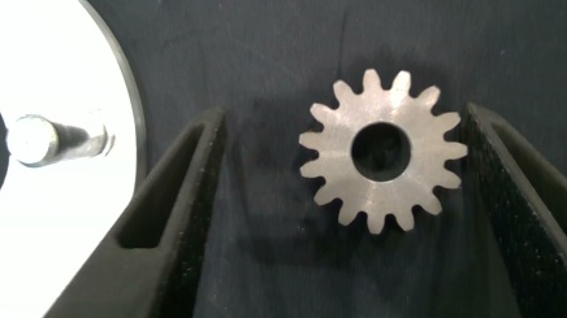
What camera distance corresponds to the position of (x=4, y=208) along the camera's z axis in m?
0.145

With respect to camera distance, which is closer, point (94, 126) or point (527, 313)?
point (527, 313)

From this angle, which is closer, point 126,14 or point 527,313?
point 527,313

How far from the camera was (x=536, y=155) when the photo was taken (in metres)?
0.095

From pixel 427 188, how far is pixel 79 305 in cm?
8.3

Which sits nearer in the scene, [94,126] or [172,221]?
[172,221]

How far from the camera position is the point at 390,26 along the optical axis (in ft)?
0.407

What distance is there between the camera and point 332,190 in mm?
115

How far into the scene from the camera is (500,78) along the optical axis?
0.121m

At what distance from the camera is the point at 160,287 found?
7.2 centimetres

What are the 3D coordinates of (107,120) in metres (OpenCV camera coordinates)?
(-0.055, -0.012, 0.134)

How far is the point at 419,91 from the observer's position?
12.5 centimetres

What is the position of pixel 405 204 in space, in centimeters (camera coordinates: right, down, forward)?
(3.2, 1.2, 11.2)

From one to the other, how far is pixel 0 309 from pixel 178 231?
0.359ft

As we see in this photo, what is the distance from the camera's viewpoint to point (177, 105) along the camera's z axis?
0.139m

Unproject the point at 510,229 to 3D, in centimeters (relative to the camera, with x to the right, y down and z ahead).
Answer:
(5.1, 1.6, 9.2)

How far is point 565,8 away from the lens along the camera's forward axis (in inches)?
4.54

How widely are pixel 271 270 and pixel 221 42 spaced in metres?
0.076

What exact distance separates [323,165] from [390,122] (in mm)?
22

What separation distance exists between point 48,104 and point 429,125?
0.384 ft
